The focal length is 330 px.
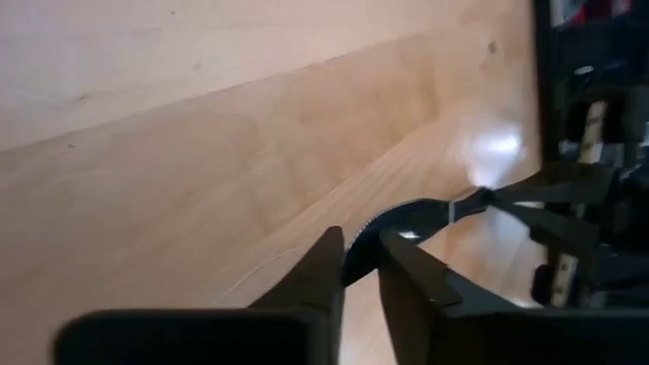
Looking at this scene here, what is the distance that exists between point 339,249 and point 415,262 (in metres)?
0.020

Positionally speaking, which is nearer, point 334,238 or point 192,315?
point 192,315

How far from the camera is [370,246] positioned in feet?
0.333

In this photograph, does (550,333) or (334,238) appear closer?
(550,333)

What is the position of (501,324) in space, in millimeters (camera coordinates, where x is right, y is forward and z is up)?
(21, 40, -17)

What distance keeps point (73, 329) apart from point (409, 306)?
5.8 cm

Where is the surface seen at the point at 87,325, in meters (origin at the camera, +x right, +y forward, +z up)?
(-0.026, 0.035, -0.015)

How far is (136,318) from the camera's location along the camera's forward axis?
0.113 ft

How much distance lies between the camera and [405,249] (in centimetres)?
8.5

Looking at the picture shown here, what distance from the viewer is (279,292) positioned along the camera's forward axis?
0.064 meters

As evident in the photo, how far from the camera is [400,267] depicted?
0.248 ft

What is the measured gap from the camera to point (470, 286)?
0.216 ft

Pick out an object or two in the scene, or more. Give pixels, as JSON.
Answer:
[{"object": "handle", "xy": [487, 198]}]

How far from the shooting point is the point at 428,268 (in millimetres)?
74

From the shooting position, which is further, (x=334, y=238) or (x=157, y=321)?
(x=334, y=238)

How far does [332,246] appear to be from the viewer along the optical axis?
8.8 cm

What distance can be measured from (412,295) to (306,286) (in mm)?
22
